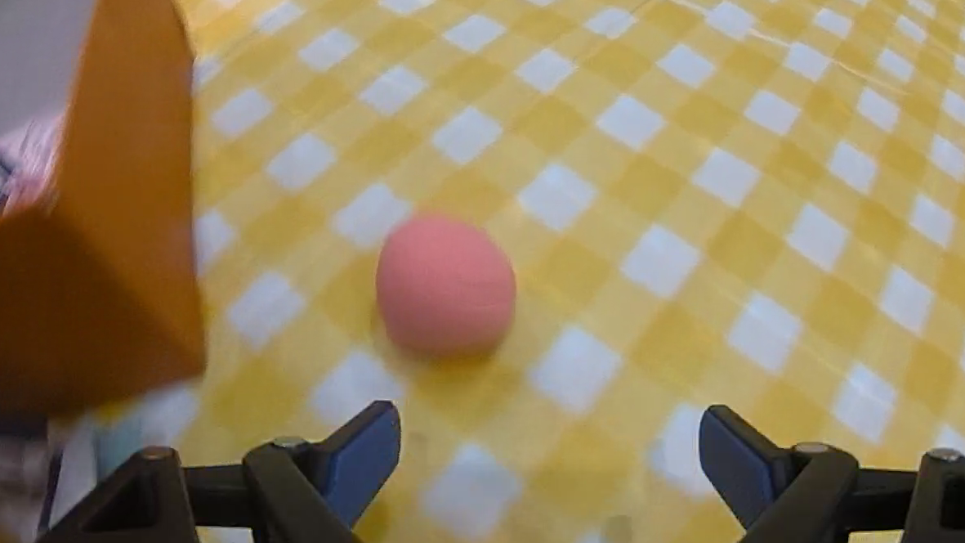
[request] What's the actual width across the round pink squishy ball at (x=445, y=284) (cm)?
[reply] 5.0 cm
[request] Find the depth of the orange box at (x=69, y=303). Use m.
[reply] 0.147 m
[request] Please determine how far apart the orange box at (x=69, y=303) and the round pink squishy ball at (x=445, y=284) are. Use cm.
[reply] 12.9 cm
